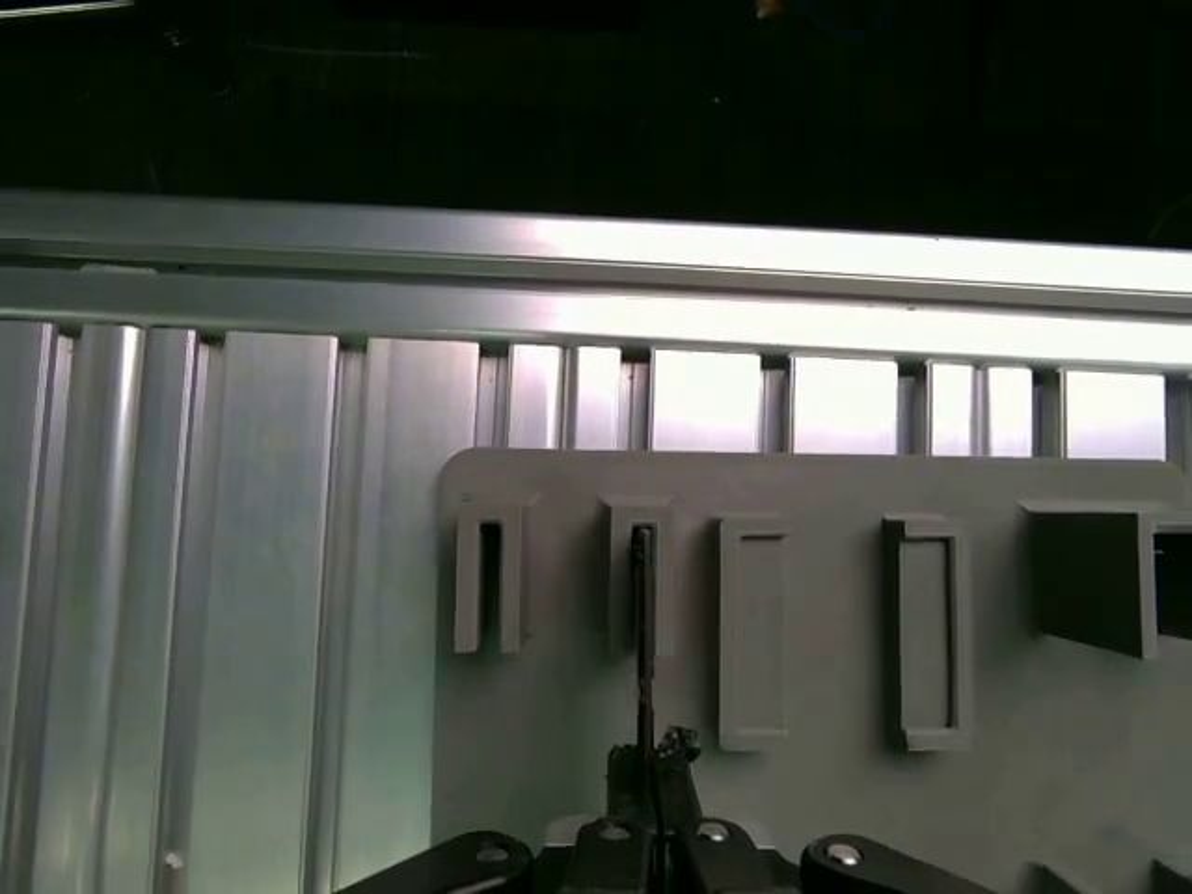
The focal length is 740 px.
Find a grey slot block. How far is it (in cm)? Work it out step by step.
Location: (928, 596)
Endpoints: (925, 517), (932, 750)
Size in pixels = √((932 - 925)² + (750 - 517)²) = 233 px
Actual size ≈ 5.9 cm
Depth = focal length · actual size / size in pixels = 740 · 5.9 / 233 = 18.7 cm
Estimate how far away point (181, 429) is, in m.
0.200
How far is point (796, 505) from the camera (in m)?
0.198
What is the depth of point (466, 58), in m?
0.989
